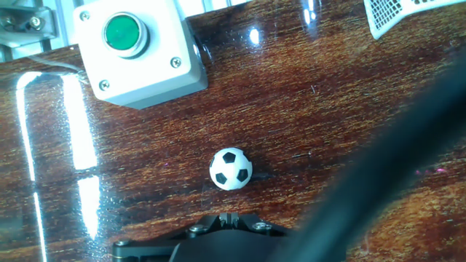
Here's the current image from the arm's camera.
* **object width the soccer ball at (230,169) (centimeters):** 3
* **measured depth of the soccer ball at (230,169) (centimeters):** 26
